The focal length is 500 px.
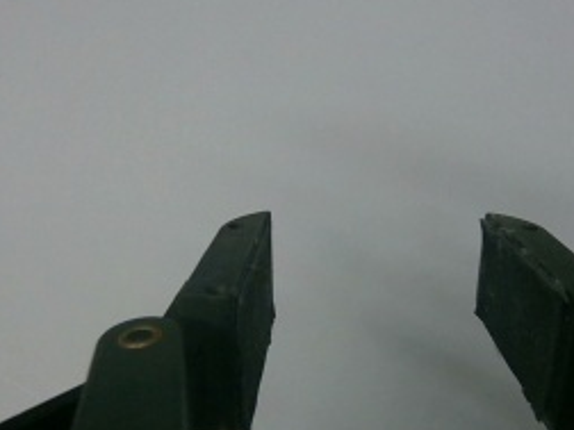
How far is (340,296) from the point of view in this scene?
0.502ft

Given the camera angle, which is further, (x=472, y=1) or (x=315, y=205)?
(x=472, y=1)

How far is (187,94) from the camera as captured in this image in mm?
213

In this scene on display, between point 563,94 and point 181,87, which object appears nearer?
point 563,94

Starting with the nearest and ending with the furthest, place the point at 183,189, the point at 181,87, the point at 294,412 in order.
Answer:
the point at 294,412, the point at 183,189, the point at 181,87

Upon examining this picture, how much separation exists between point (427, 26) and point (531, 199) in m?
0.085

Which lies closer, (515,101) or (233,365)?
(233,365)

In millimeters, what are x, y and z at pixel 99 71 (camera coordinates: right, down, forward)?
(-86, -66, 238)

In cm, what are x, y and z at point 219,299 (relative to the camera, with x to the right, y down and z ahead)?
(-0.9, 1.2, 7.3)

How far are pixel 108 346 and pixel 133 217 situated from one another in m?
0.130

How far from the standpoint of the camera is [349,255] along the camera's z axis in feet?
0.519

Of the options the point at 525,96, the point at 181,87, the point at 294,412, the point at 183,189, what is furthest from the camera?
the point at 181,87

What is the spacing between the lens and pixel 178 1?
245mm

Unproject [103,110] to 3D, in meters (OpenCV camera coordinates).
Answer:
(-0.079, -0.046, 0.224)

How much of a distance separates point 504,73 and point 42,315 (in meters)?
0.186

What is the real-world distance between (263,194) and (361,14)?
9.0 cm

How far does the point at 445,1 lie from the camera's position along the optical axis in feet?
0.641

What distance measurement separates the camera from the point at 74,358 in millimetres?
172

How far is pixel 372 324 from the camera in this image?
0.478 ft

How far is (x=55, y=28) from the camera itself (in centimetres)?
26.3

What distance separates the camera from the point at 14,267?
198 mm

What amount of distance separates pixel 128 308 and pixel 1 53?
173 mm

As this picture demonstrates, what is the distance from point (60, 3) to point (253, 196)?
0.580 ft
